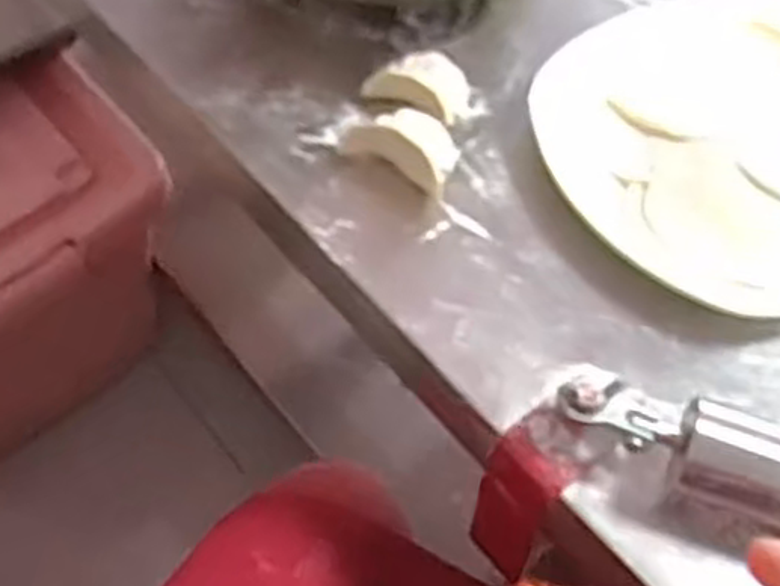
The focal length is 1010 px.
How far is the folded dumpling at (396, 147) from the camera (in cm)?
47.7
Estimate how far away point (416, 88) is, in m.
0.485
